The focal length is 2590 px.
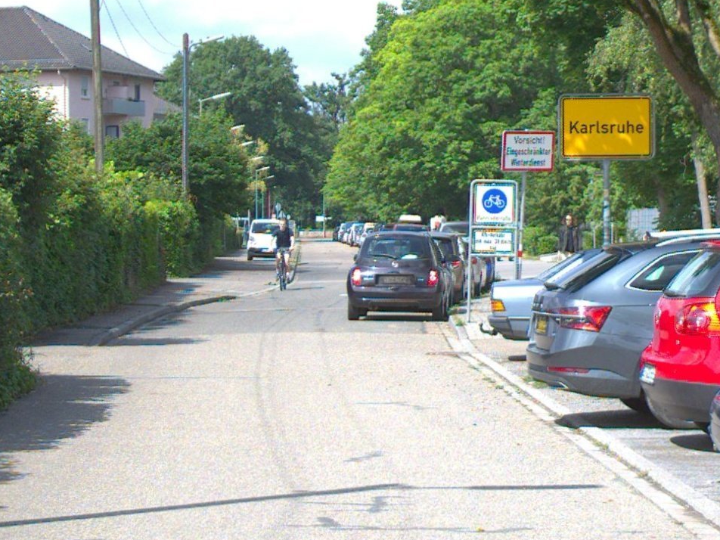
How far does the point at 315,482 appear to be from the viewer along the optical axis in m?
15.9

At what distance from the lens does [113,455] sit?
17774 mm

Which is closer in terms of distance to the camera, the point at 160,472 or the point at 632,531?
the point at 632,531

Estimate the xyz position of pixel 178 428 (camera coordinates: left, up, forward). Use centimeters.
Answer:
(142, -123, 2023)

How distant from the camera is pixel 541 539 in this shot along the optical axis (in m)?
13.1

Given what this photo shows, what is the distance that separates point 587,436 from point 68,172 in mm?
15675

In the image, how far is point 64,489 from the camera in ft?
50.7

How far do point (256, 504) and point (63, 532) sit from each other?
1752mm

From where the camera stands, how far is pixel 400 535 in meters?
13.2

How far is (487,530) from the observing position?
13.4m

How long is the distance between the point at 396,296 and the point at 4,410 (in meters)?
23.2

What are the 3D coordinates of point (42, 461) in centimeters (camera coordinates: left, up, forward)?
(209, -126, 1706)

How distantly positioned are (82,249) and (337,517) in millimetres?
25424

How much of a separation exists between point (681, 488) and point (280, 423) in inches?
235

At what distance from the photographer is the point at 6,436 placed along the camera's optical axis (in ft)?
62.4

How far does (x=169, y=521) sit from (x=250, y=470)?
3093mm

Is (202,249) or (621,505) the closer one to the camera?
(621,505)

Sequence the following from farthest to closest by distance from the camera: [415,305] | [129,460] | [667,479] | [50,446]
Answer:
[415,305] > [50,446] > [129,460] > [667,479]

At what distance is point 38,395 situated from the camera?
2311 centimetres

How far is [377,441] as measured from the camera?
19126 mm

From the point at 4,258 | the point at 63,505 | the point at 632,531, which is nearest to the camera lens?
the point at 632,531

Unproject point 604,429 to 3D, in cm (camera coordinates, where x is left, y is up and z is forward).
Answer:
(-191, -124, 2032)

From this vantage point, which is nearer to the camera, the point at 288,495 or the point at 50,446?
the point at 288,495
